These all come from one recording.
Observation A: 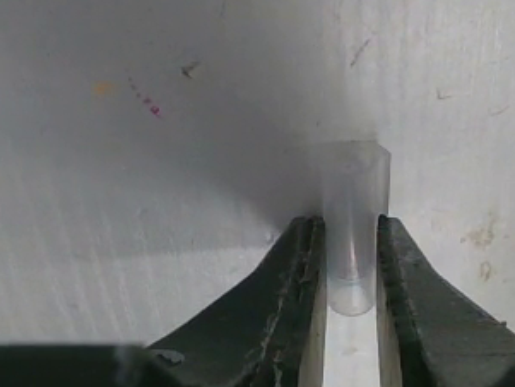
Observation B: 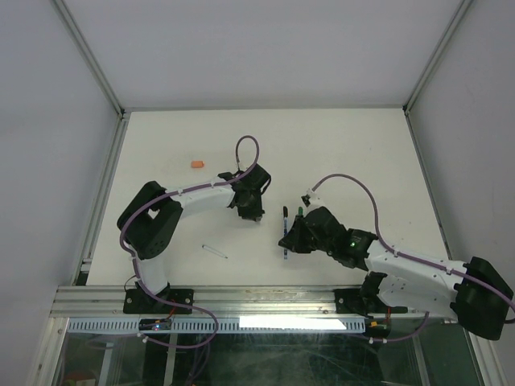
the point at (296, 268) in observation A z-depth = 11 cm
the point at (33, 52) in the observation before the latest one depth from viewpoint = 12 cm
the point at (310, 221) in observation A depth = 14 cm
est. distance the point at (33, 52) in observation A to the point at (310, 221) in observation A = 6 cm
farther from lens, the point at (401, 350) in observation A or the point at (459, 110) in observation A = the point at (459, 110) in observation A
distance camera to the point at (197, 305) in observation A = 16 cm
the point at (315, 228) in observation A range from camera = 13 cm
